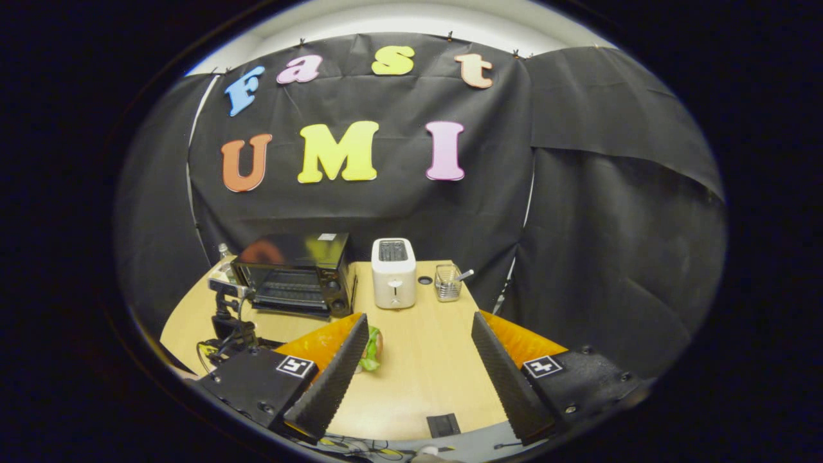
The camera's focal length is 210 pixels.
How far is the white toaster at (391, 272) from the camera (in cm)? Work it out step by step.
True size ≈ 11.2 cm
Edges: (372, 273), (415, 272)
Size in pixels = √((415 − 372)² + (273 − 272)²) = 43 px
Distance from the camera = focal length × true size / size in pixels = 210 × 11.2 / 43 = 54.7 cm
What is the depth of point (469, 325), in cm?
50.0
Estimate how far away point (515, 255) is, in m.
0.980
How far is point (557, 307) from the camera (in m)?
0.643
